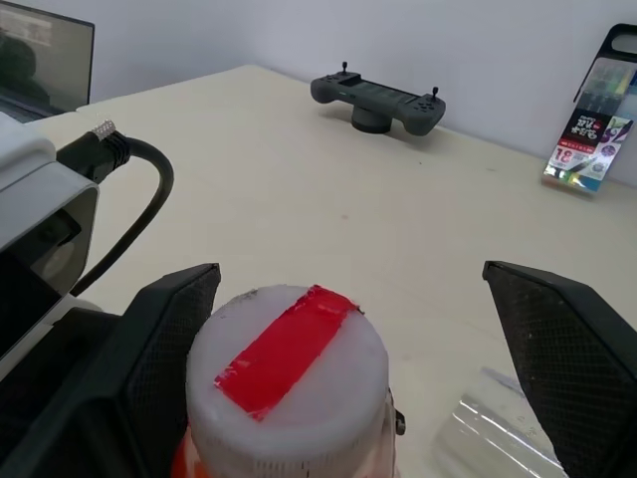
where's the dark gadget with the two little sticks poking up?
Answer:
it's on the table, near the wall at the back.
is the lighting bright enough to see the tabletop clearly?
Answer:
yes, it's evenly lit
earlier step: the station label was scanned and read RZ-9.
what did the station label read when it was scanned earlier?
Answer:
rz-9
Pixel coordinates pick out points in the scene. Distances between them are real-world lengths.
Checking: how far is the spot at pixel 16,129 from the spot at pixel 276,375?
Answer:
The real-world distance between the spot at pixel 16,129 and the spot at pixel 276,375 is approximately 3.0 inches.
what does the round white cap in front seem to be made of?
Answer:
it looks like it's made of plastic.
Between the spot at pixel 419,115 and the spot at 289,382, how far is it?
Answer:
Taking depth into account, the spot at 289,382 and the spot at pixel 419,115 are 20.8 inches apart.
